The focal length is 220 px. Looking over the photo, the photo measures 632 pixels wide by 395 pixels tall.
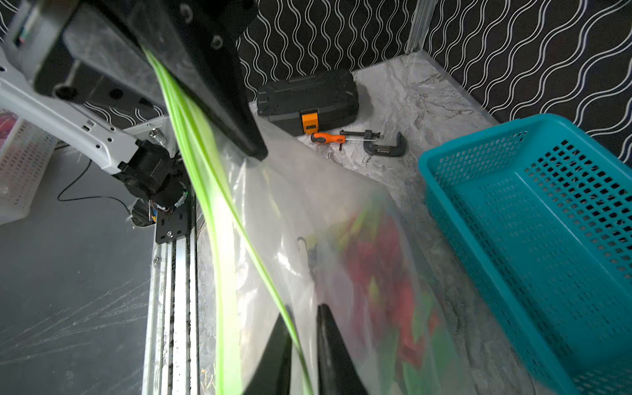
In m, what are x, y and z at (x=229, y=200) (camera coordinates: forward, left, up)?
(0.093, 0.033, -0.002)

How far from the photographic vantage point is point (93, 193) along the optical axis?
0.55 meters

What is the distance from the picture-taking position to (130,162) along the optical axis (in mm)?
373

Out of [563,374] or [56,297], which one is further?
[56,297]

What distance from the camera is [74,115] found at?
1.045 feet

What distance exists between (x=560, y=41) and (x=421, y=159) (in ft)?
1.12

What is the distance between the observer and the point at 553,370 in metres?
0.23

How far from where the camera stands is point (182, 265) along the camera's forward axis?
1.428 ft

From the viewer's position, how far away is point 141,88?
0.288 ft

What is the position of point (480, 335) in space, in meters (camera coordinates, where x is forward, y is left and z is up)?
(0.336, -0.263, -0.201)

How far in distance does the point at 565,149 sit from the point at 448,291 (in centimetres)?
29.8

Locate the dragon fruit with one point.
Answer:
[388,271]

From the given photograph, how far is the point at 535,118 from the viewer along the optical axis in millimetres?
383

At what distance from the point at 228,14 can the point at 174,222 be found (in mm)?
447

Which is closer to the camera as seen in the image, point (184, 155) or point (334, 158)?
point (184, 155)

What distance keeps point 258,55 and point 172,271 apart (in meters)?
0.56

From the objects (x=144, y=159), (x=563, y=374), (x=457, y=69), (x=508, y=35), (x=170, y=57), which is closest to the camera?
(x=170, y=57)

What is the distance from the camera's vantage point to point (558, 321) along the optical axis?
33.2 cm
